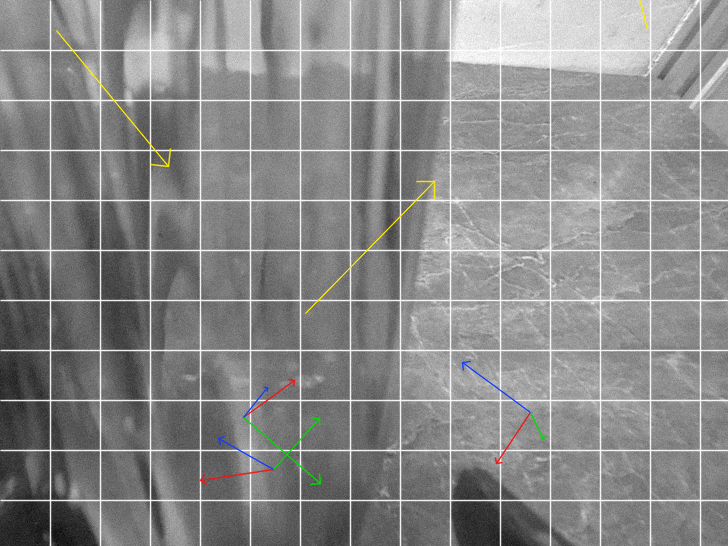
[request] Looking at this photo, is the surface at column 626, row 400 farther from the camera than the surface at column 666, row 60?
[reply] No
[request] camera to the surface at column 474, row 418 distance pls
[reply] The depth is 195 millimeters.
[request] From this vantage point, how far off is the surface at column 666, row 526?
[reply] Roughly 189 millimeters.
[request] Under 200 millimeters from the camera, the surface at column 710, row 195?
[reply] No
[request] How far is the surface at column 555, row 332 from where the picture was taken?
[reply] Roughly 233 millimeters from the viewpoint.
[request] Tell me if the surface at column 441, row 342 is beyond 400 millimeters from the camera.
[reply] No
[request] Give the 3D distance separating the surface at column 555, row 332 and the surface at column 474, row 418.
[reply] Around 66 millimeters, point to point.
